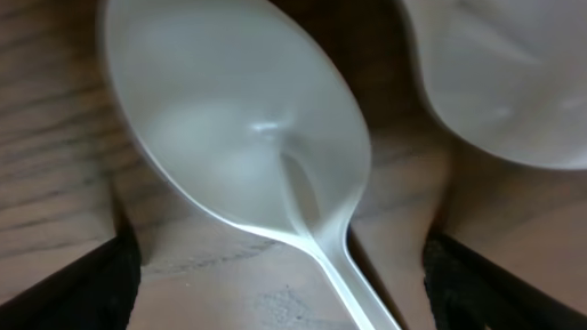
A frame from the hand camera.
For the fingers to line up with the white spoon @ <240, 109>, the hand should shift 7 mm to the left.
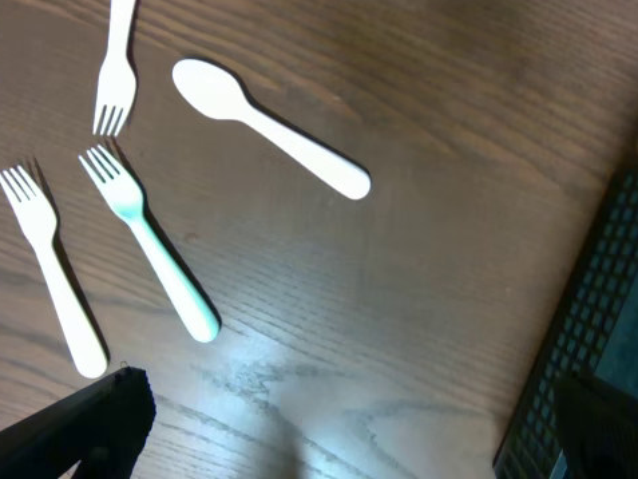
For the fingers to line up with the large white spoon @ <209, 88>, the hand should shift 99 mm to the left.
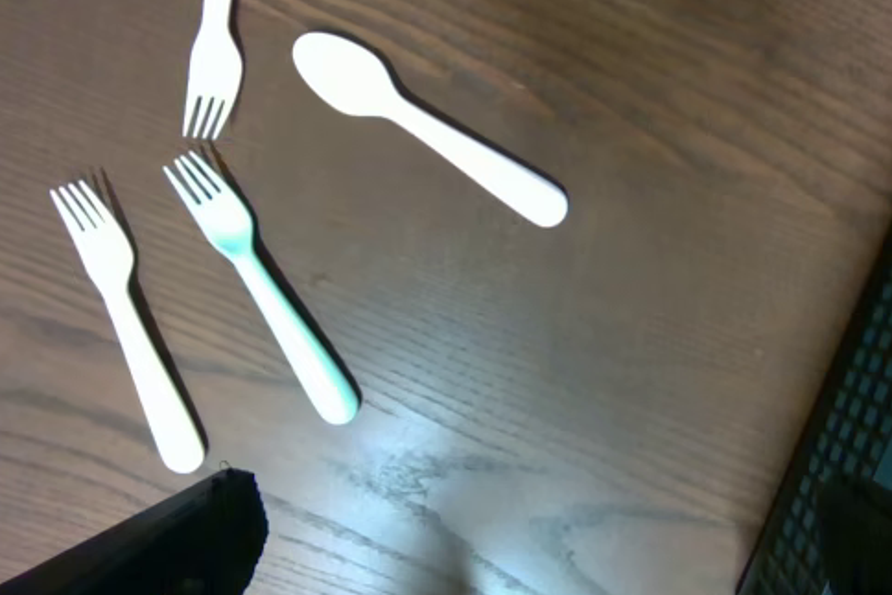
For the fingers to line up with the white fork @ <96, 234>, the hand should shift 230 mm to the left.
